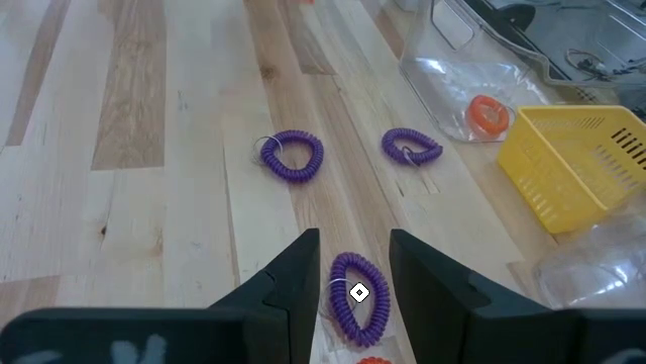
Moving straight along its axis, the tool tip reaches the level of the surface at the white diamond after 0.076 metres.
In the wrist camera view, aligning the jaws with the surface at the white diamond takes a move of 0.012 metres to the right and 0.082 metres down.
